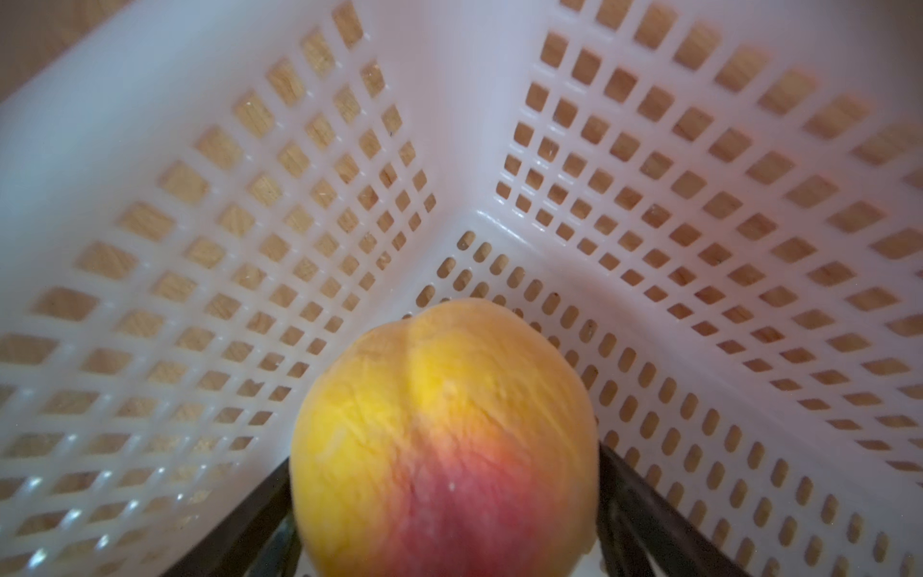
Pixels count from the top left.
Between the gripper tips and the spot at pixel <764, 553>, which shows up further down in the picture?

the spot at pixel <764, 553>

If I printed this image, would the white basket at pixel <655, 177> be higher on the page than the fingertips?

yes

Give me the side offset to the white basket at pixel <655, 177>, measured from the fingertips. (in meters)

right 0.061 meters

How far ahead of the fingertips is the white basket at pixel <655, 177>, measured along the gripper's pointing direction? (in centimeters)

3.9 centimeters

